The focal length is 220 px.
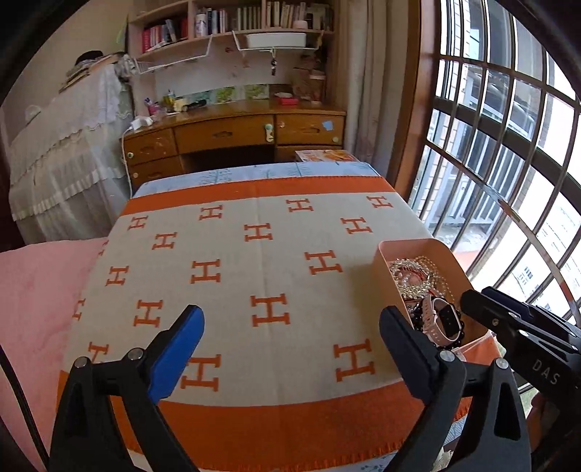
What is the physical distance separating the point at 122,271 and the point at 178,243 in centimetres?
11.8

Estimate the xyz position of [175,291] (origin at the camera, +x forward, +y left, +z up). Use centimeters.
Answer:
(28.4, 16.2, -6.3)

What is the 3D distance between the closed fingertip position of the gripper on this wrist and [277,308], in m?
0.15

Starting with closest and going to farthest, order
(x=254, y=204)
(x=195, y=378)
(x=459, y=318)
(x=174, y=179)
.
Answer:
(x=195, y=378) < (x=459, y=318) < (x=254, y=204) < (x=174, y=179)

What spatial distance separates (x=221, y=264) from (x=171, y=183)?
34.1 centimetres

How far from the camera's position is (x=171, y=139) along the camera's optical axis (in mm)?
893

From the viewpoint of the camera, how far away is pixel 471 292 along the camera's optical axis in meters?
0.12

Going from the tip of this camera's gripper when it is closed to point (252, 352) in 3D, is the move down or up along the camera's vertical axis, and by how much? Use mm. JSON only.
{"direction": "down", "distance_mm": 84}

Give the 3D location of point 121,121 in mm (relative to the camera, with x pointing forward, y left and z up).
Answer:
(869, 975, 731)

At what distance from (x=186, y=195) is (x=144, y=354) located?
1.518 feet

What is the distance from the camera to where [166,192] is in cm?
47.8

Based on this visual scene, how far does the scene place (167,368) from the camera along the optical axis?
7.0cm

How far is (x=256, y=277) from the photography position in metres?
0.30

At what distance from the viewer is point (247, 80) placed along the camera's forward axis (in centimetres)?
114.5

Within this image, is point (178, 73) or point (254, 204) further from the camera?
point (178, 73)

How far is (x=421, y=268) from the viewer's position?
0.29 m

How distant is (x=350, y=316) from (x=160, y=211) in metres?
0.42

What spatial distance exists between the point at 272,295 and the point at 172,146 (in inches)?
39.85

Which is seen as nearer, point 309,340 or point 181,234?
point 309,340

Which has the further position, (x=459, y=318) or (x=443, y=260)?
(x=443, y=260)

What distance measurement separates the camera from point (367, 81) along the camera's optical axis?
76.0 centimetres

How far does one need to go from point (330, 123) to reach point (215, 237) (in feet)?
2.85

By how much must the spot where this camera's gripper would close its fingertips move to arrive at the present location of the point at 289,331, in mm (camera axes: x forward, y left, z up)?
(117, 0, -64)

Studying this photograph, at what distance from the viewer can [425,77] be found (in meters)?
0.54

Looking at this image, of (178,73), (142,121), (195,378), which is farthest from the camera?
(178,73)

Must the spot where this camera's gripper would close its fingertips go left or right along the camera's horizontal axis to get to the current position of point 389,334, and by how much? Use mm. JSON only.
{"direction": "right", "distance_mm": 49}

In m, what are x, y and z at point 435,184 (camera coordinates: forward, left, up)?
(0.721, -0.578, 0.246)
